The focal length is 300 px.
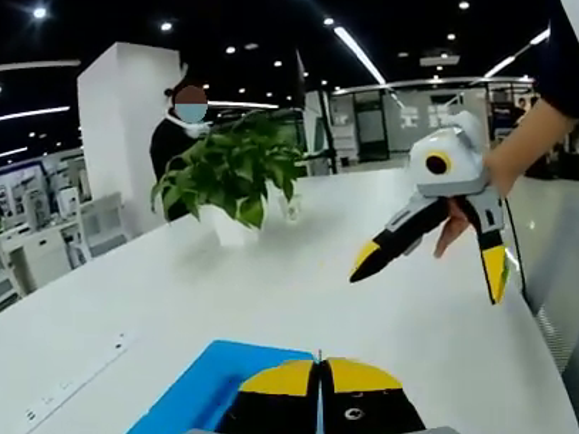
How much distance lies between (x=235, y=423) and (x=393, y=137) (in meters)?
5.906

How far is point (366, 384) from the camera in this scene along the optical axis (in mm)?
81

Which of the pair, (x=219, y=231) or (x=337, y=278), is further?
(x=219, y=231)

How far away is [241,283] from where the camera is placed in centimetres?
56.2

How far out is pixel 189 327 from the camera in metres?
0.431

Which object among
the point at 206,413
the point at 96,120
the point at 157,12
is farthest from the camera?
the point at 96,120

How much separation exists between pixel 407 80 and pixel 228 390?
6012 millimetres

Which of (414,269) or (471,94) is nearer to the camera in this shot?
(414,269)

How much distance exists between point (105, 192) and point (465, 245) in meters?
3.557

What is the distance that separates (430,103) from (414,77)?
1.927 ft

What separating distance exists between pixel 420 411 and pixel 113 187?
11.446 feet

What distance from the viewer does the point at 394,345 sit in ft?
1.044

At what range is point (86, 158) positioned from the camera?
3084mm

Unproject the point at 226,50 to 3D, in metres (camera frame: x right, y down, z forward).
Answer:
(-0.975, -2.460, 3.908)

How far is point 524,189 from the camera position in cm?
360.0

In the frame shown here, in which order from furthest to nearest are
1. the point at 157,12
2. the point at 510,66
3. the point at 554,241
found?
the point at 510,66
the point at 157,12
the point at 554,241

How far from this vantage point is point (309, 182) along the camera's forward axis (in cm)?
170.1

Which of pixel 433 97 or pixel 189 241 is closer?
pixel 189 241

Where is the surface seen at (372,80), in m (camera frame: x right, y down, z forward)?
(1.579, -2.719, 5.346)

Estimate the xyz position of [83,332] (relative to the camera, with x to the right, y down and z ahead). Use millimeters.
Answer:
(-393, 209, 435)

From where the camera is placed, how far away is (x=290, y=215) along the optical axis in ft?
2.950

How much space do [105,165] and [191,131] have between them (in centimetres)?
219.5

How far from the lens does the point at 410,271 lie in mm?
488
